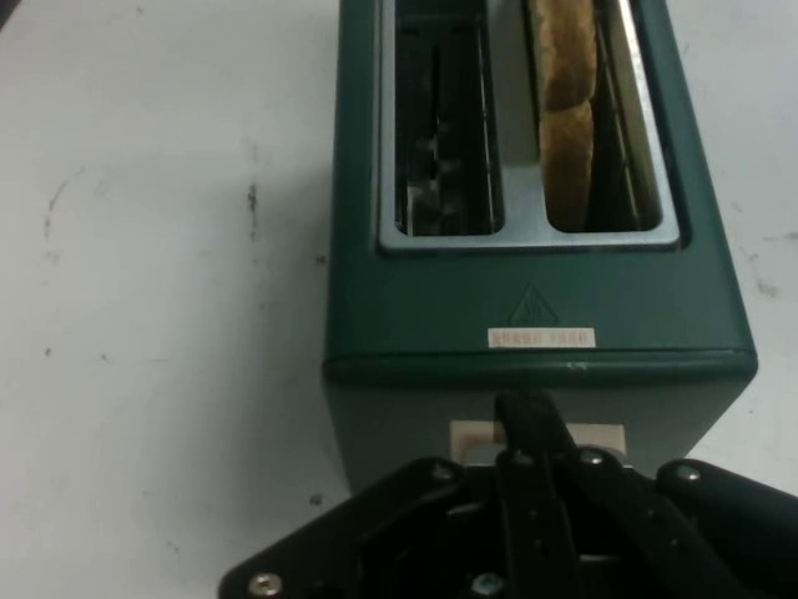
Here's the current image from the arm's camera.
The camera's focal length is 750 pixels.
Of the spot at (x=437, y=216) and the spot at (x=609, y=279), the spot at (x=609, y=279) is higher.
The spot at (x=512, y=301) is 16.2 cm above the table.
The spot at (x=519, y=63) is 16.1 cm above the table.
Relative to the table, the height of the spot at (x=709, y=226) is 16.1 cm.
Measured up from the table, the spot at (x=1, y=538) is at 0.0 cm.
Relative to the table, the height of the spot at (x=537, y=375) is 15.7 cm.
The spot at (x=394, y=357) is 15.9 cm above the table.
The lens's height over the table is 35.8 cm.
